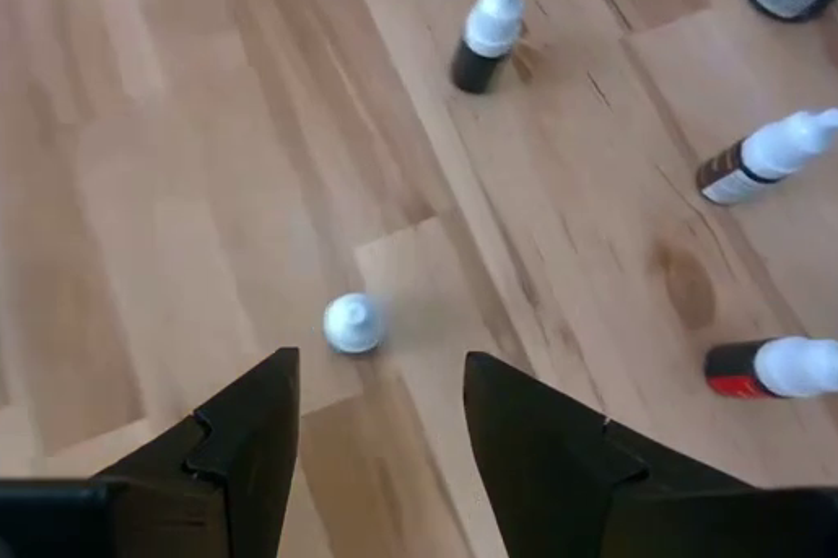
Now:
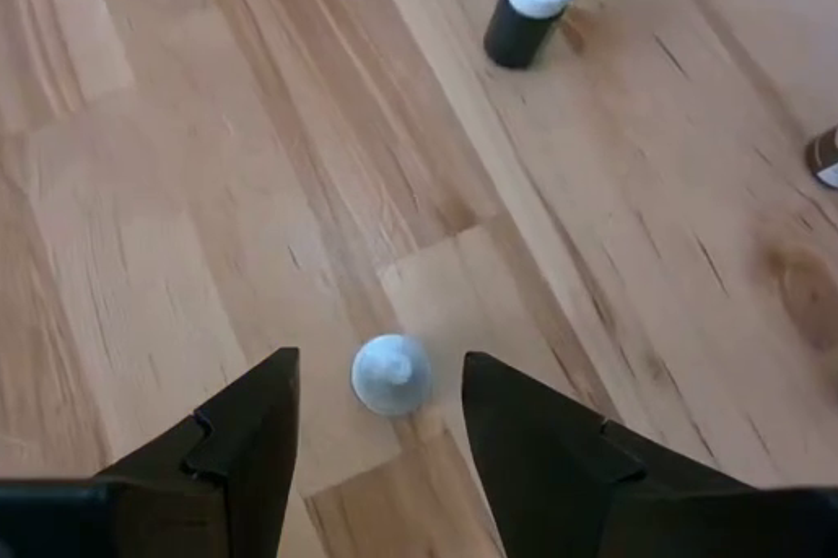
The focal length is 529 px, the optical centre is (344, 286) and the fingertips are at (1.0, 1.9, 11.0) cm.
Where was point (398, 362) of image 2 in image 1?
[359, 313]
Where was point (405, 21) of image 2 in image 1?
[389, 52]
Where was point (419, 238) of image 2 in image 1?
[387, 225]
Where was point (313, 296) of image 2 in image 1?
[303, 268]
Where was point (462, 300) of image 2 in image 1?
[418, 275]
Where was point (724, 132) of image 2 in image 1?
[635, 153]
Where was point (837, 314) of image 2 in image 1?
[707, 302]
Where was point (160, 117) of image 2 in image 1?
[187, 118]
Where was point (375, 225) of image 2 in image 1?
[353, 214]
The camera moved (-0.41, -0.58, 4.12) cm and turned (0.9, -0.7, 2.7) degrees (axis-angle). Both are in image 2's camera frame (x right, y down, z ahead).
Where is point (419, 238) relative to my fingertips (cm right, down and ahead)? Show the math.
Same point in image 1: (387, 225)
Lens distortion: small
With the camera's turn undone = (387, 225) rotated by (-0.9, 0.7, -2.7) degrees = (391, 231)
Shift in x = 391 - 419 = -28 px
Pixels from centre = 391 - 344 = 47 px
Depth = (focal length * move right - pixels from centre * move ahead) / shift = (529 * (-0.41) - 47 * 4.12) / (-28) = (-216.89 - 193.64) / (-28) = -410.53 / (-28) = 14.7 cm
Right of the camera = (x - centre x) * depth / focal length = (419 - 344) * 14.7 / 529 = 2.1 cm
Down from the camera = (y - centre y) * depth / focal length = (238 - 286) * 14.7 / 529 = -1.3 cm
From the fingertips = (right, down, depth) - fingertips = (2.1, -1.3, 14.7) - (1.0, 1.9, 11.0) = (1.1, -3.2, 3.7) cm
Between the fingers? no
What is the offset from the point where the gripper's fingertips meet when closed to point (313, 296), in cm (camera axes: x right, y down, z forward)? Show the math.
Same point in image 1: (303, 268)
Lens distortion: small
With the camera's turn undone = (303, 268) rotated by (-0.9, 0.7, -2.7) degrees = (309, 278)
Shift in y = 278 - 296 = -18 px
Pixels from centre = 278 - 286 = -8 px
Depth = (focal length * move down - pixels from centre * move ahead) / shift = (529 * (-0.58) - (-8) * 4.12) / (-18) = (-306.82 - (-32.96)) / (-18) = -273.86 / (-18) = 15.2 cm
Right of the camera = (x - centre x) * depth / focal length = (313 - 344) * 15.2 / 529 = -0.9 cm
Down from the camera = (y - centre y) * depth / focal length = (296 - 286) * 15.2 / 529 = 0.3 cm
From the fingertips = (right, down, depth) - fingertips = (-0.9, 0.3, 15.2) - (1.0, 1.9, 11.0) = (-1.9, -1.6, 4.2) cm
Between the fingers? no
